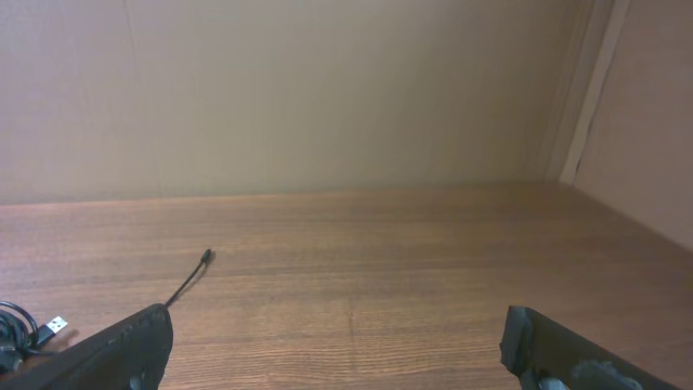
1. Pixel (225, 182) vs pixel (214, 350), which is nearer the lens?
pixel (214, 350)
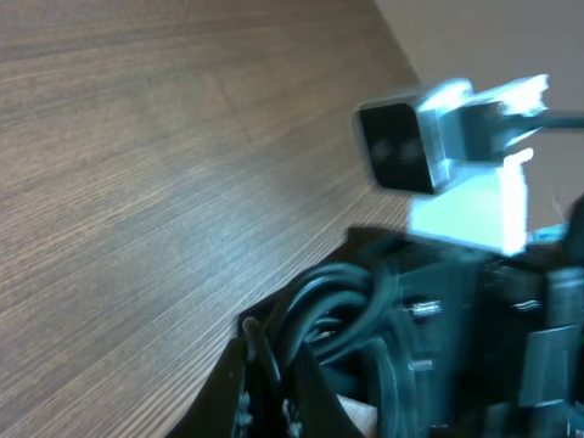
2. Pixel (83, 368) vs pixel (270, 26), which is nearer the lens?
pixel (83, 368)
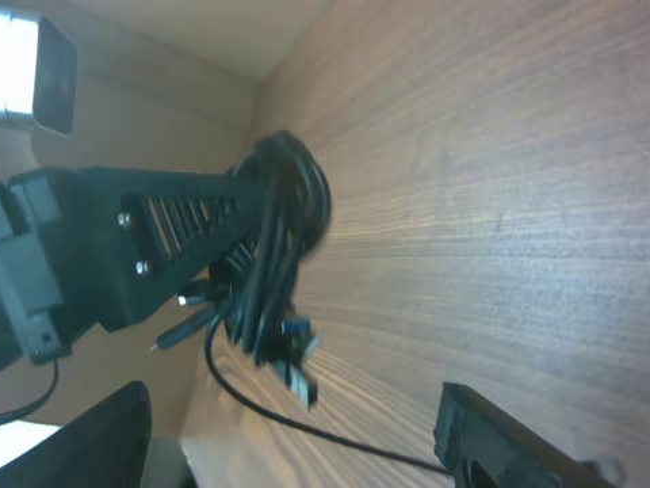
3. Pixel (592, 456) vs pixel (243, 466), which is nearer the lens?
pixel (592, 456)
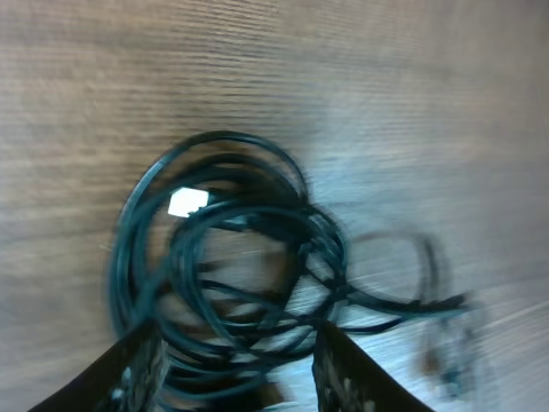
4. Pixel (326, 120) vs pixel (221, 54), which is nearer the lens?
pixel (221, 54)
